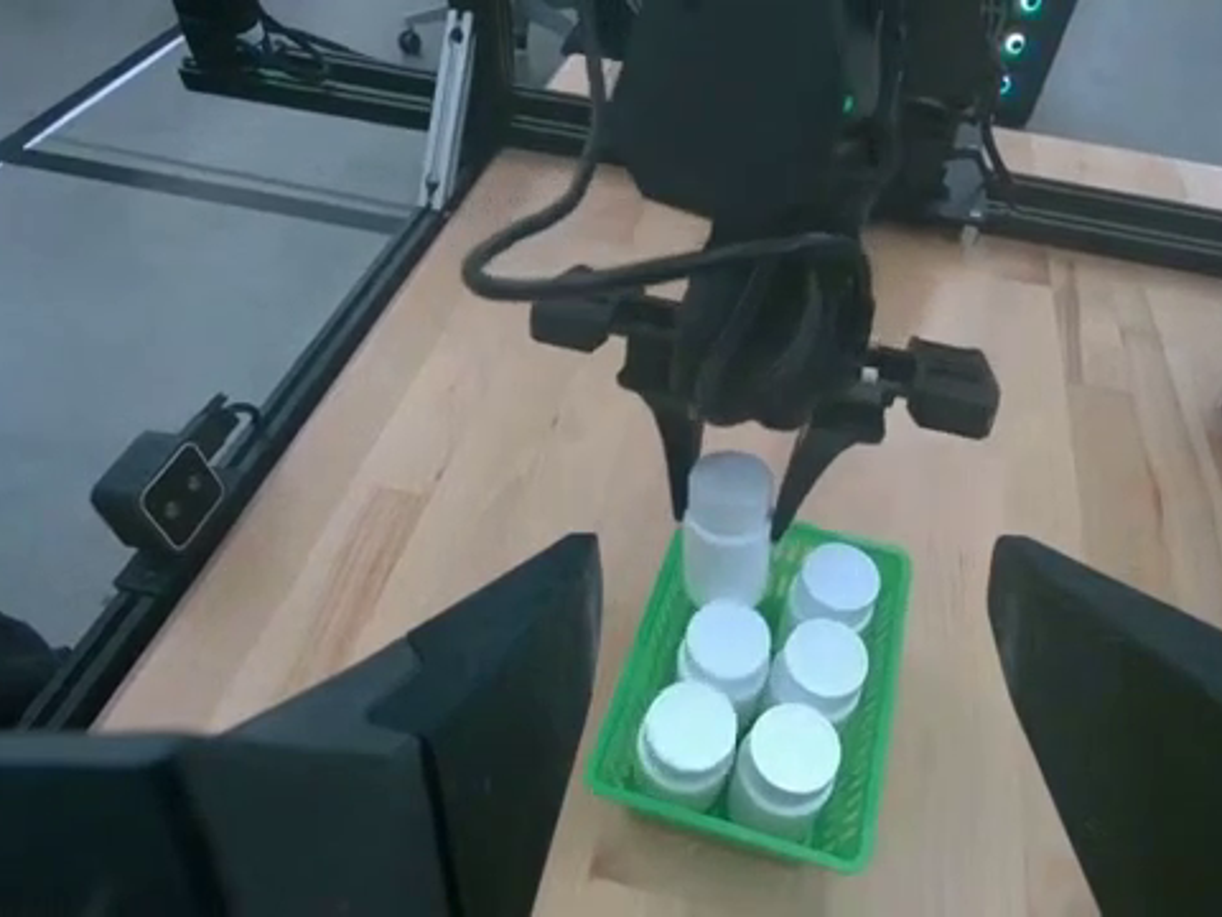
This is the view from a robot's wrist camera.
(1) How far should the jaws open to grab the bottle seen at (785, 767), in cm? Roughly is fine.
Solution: It's about 4 centimetres across.
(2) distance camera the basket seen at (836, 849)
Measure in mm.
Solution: That's 318 millimetres.
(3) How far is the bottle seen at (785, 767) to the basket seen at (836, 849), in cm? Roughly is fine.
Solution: Just about 4 centimetres.
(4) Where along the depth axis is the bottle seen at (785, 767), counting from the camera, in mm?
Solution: Somewhere near 314 millimetres.
